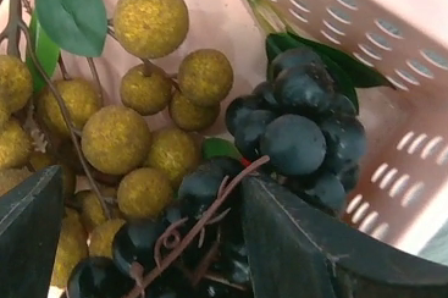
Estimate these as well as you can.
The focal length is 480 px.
Filling the blank in 'the yellow fruit @ (151, 12) is to the ___ of the green leaf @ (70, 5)', which word makes it false, right or left?
A: left B: right
Answer: A
Suppose the picture is mirrored top-to-bottom. Is the green leaf then to the left or right of the yellow fruit @ (151, 12)?
A: left B: right
Answer: A
